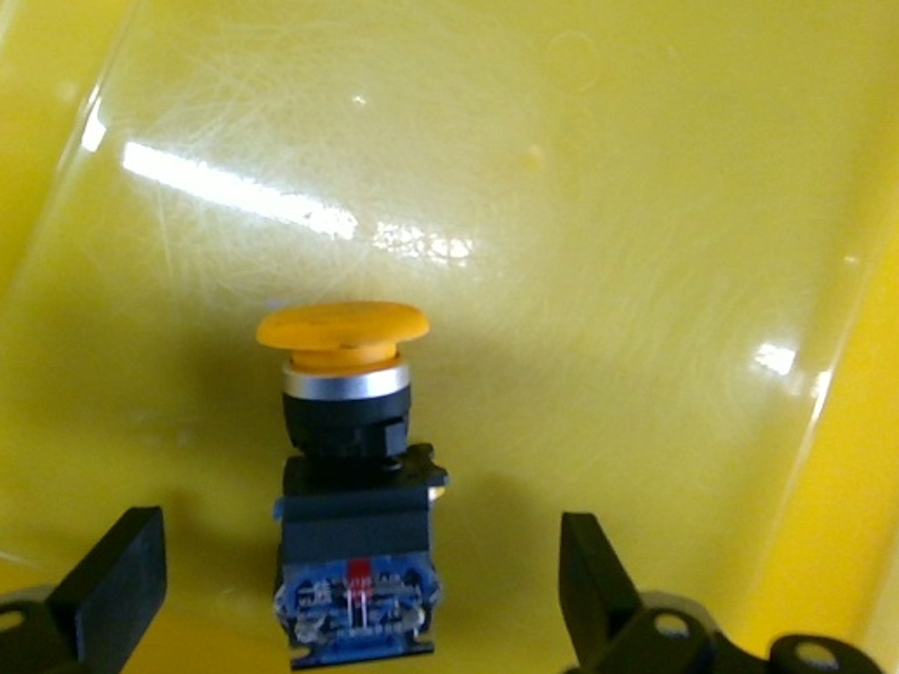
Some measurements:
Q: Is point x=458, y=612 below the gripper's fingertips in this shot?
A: Yes.
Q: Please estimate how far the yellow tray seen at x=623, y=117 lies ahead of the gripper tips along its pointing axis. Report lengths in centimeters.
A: Roughly 3.2 centimeters.
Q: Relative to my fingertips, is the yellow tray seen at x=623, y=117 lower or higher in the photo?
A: The yellow tray seen at x=623, y=117 is higher in the photo.
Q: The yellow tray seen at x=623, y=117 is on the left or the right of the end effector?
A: The yellow tray seen at x=623, y=117? right.
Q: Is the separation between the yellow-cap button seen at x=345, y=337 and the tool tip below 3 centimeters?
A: no
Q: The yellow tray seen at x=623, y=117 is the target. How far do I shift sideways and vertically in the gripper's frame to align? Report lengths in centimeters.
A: It's 6.9 centimeters to the right and 10.3 centimeters up.
